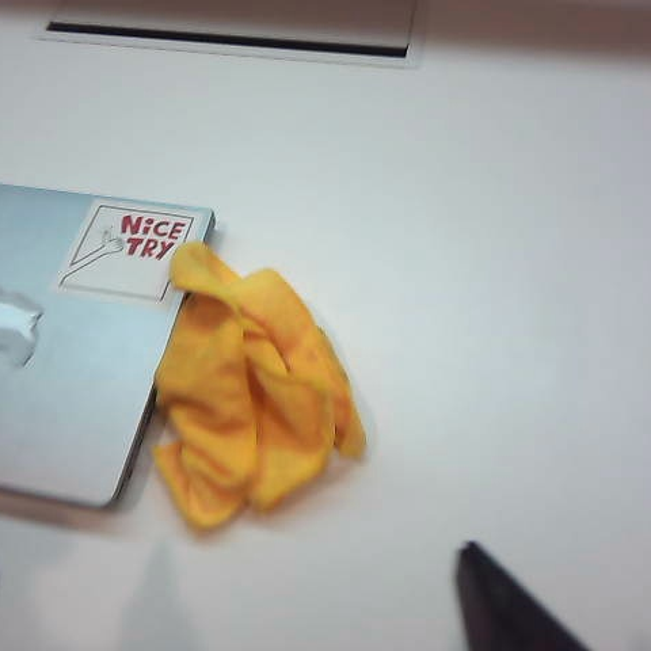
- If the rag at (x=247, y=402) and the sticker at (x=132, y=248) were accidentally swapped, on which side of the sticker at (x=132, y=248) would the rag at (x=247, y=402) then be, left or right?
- Left.
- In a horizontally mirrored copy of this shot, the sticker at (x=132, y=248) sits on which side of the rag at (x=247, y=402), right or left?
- Right.
